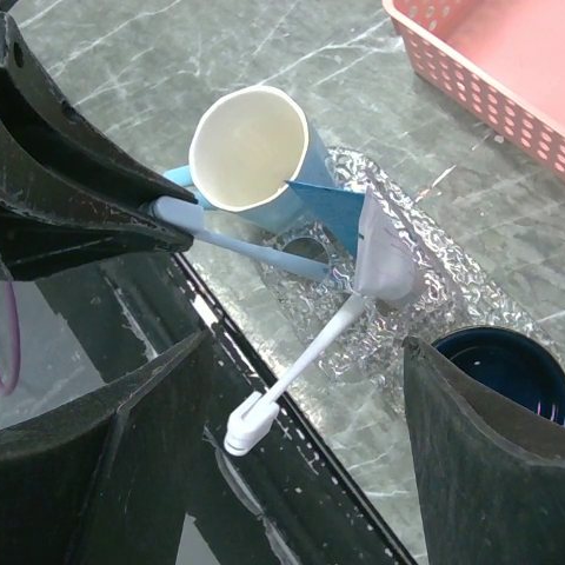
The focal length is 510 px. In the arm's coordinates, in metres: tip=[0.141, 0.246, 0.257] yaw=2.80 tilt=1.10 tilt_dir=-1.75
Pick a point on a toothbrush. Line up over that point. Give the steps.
Toothbrush: pixel (178, 212)
Where the gripper would land: (422, 371)
Error right in the picture: about -0.085 m
Error up in the picture: about 0.068 m
Picture right, in the arm's axes = (cos(yaw), sin(yaw)) = (cos(2.80), sin(2.80)) = (-0.942, 0.335)
Picture up, in the arm's axes = (-sin(yaw), cos(yaw)) = (-0.335, -0.942)
Move = error right * picture right + error up * picture up = -0.085 * (-0.942, 0.335) + 0.068 * (-0.335, -0.942) = (0.057, -0.093) m
Target = tip + move = (0.141, 0.246) + (0.057, -0.093) = (0.198, 0.153) m
Length of the move = sqrt(0.057^2 + (-0.093)^2) = 0.109 m
Lined up before moving (within 0.02 m)? 0.109 >= 0.02, so no
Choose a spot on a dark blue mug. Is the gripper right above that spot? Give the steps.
Dark blue mug: pixel (500, 358)
Where the gripper would land: (422, 371)
Error right in the picture: about 0.055 m
Error up in the picture: about 0.006 m
Picture right, in the arm's axes = (cos(yaw), sin(yaw)) = (cos(2.80), sin(2.80)) = (-0.942, 0.335)
Picture up, in the arm's axes = (-sin(yaw), cos(yaw)) = (-0.335, -0.942)
Move = error right * picture right + error up * picture up = 0.055 * (-0.942, 0.335) + 0.006 * (-0.335, -0.942) = (-0.054, 0.013) m
Target = tip + move = (0.141, 0.246) + (-0.054, 0.013) = (0.087, 0.259) m
Length of the move = sqrt((-0.054)^2 + 0.013^2) = 0.056 m
Lined up (within 0.02 m)? 0.056 >= 0.02, so no
